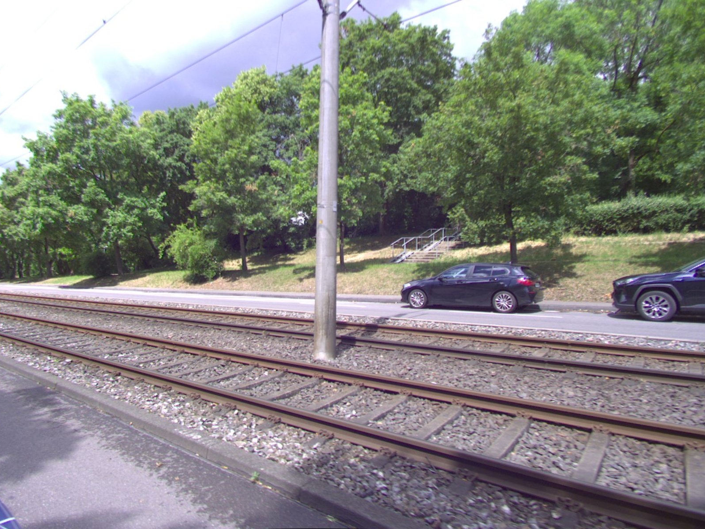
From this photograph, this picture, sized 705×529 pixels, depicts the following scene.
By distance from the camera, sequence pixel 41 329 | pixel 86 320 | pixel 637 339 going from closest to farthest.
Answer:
pixel 637 339, pixel 41 329, pixel 86 320

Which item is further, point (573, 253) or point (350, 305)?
point (573, 253)

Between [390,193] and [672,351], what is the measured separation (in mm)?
23482

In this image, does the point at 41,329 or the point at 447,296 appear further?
the point at 447,296

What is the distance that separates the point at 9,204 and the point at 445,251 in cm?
4664

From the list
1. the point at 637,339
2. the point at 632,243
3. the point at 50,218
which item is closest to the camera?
the point at 637,339

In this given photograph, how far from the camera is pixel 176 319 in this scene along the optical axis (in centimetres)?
1147

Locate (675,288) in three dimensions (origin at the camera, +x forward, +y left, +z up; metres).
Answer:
(10.78, -7.43, -0.53)

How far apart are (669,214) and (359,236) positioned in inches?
970

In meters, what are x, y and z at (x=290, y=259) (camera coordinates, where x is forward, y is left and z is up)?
(34.46, 4.94, 0.34)

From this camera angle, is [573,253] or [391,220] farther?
[391,220]

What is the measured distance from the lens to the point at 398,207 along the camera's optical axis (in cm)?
3967

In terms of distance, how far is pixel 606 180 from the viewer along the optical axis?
2541 centimetres

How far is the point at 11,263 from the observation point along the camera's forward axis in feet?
171

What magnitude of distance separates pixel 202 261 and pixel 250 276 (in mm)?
3277

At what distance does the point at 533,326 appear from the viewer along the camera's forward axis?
971 centimetres

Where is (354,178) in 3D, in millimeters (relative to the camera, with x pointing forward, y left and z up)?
(21924, -89, 4175)

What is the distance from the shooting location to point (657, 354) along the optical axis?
691 centimetres

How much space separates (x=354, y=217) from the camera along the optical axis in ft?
70.7

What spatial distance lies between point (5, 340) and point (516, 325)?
10754mm

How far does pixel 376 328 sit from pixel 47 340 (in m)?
7.25

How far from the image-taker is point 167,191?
38.8 metres

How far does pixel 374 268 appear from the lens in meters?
22.5
